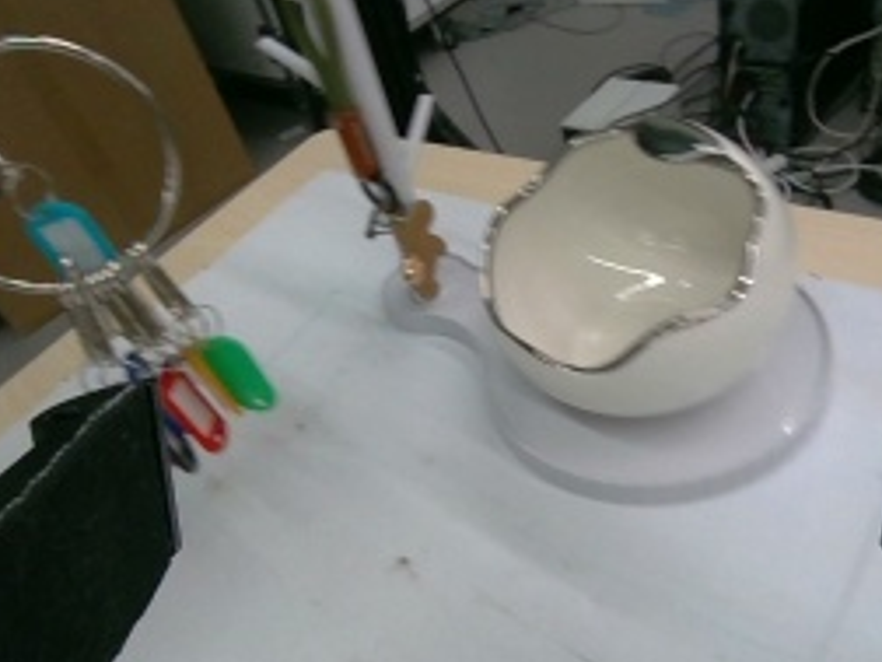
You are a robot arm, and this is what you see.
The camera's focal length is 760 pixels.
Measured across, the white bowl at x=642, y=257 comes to twelve centimetres.
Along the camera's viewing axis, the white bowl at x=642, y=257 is thirty-eight centimetres out.
